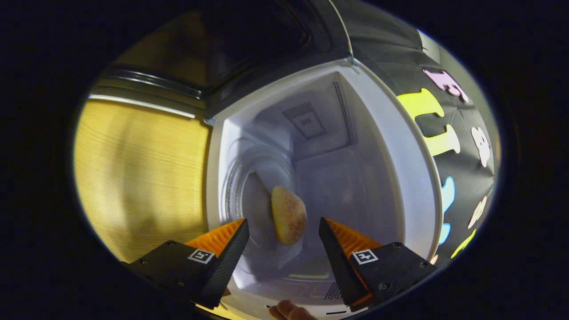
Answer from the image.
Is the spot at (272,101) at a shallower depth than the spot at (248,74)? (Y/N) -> N
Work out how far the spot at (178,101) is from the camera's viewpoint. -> About 13.7 cm.
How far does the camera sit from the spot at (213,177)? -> That's 17.1 cm.
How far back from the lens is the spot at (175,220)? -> 12.3 cm from the camera.
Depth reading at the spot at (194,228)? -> Close to 14.3 cm.
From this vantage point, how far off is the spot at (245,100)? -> About 17.8 cm.
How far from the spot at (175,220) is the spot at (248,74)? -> 22.7 cm or so.
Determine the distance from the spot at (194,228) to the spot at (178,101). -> approx 20.0 cm
